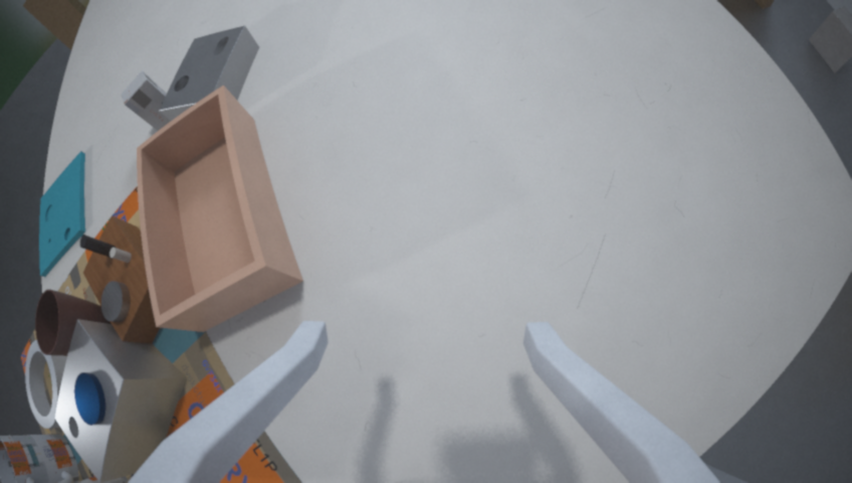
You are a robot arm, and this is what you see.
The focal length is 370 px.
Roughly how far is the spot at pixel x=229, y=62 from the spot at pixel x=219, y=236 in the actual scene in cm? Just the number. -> 16
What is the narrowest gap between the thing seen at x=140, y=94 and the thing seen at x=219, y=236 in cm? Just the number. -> 7
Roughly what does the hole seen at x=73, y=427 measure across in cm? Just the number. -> 2
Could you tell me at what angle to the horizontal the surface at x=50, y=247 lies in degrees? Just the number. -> 0
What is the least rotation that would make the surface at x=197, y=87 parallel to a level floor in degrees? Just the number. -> 0
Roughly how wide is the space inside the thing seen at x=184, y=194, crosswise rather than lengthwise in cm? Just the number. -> 9
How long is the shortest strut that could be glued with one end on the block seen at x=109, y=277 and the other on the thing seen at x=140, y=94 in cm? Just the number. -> 10
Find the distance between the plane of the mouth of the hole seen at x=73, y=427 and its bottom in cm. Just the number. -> 1
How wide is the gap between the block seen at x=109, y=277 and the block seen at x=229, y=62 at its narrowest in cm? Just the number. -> 11
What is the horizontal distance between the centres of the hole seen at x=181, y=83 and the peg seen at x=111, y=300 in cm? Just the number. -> 21
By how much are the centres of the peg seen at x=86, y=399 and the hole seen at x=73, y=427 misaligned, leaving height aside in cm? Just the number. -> 5
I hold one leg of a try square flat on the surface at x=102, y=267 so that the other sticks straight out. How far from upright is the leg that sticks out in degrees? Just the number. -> 0
